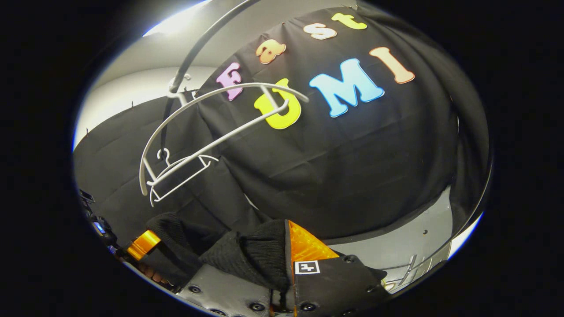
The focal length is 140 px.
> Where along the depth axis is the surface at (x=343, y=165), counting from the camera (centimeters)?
Roughly 72.2 centimeters from the viewpoint.
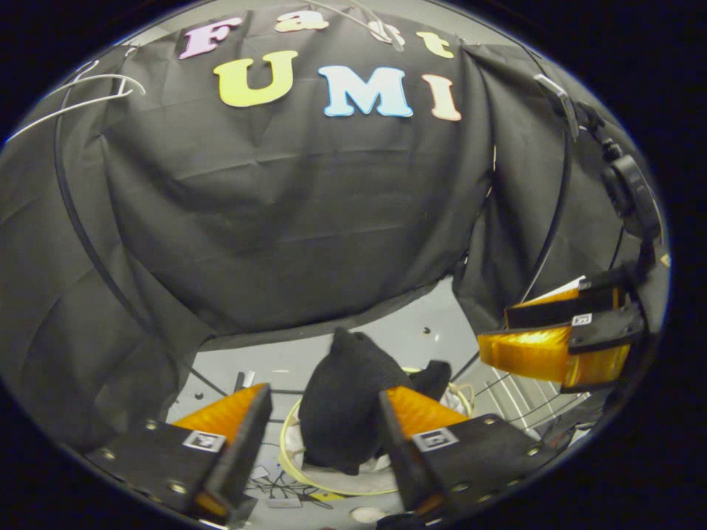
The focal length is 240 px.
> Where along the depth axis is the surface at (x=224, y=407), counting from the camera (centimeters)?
Roughly 8.8 centimeters from the viewpoint.
